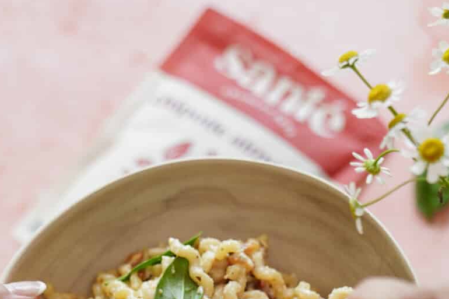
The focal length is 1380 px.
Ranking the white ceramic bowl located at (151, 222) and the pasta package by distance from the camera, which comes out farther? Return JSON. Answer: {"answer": "pasta package"}
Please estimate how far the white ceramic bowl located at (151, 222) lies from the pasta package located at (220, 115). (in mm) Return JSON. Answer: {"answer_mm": 157}
